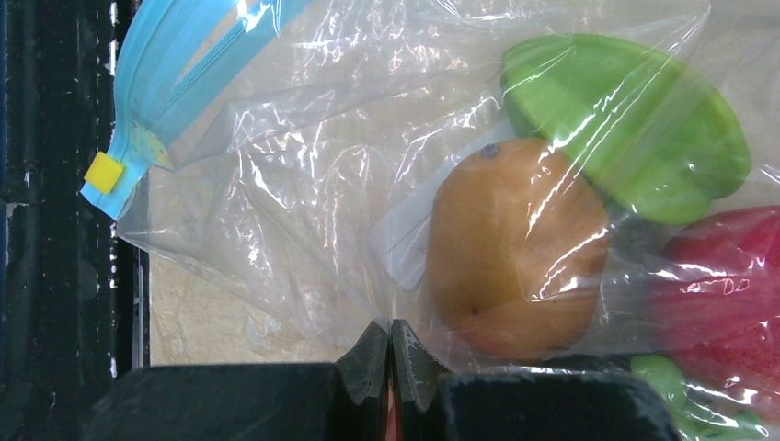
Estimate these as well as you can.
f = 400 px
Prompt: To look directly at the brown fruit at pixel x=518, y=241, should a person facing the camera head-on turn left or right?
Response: left

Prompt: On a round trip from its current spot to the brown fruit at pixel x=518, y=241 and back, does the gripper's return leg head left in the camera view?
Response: yes

